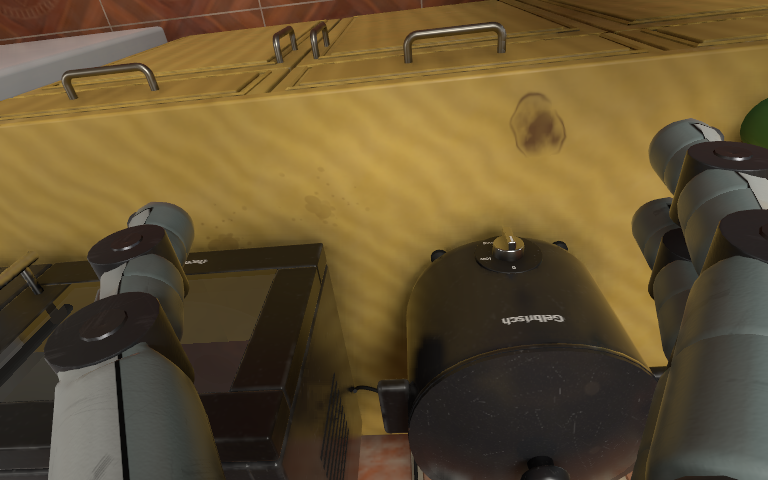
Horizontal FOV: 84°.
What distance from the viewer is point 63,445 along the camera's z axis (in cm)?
6.1

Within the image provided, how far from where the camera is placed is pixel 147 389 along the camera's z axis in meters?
0.067

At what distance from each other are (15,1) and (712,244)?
66.14 inches

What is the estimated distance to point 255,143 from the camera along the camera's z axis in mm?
466

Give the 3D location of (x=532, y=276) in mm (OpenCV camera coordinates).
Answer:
(150, 37, 435)

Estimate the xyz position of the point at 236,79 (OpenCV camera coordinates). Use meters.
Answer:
(-0.187, -0.203, 0.545)

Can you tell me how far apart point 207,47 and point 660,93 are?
799mm

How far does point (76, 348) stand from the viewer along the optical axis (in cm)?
7.6

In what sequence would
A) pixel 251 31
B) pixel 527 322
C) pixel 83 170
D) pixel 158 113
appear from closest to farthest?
pixel 527 322, pixel 158 113, pixel 83 170, pixel 251 31

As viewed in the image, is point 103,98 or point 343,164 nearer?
point 343,164

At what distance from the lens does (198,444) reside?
0.207 ft

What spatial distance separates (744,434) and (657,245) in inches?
3.24

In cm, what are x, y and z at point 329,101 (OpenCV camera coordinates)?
(-5.6, -14.1, 43.9)

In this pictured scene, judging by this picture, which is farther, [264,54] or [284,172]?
[264,54]

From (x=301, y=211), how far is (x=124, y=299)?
42.8cm

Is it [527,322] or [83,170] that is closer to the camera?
[527,322]

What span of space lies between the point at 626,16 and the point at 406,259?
1.602 feet

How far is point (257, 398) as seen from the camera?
0.333 m

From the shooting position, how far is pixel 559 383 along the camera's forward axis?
360mm

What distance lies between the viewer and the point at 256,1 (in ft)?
3.837

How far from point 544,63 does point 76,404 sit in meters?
0.495

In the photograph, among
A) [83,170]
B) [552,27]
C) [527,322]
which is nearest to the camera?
[527,322]

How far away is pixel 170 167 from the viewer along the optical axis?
484 mm
